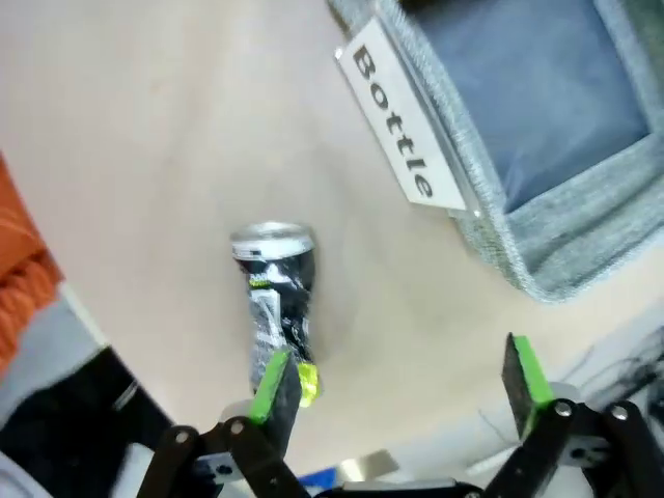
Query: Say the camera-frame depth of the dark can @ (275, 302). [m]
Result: The dark can @ (275, 302) sits about 0.239m away.
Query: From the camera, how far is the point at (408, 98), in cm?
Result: It's about 17.3cm away.
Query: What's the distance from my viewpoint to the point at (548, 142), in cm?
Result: Approximately 23.9cm.
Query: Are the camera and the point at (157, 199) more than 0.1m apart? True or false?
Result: True.
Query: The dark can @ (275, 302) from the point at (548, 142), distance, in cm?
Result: Roughly 22.7cm in a straight line.
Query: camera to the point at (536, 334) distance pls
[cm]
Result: It's about 29.4cm away.
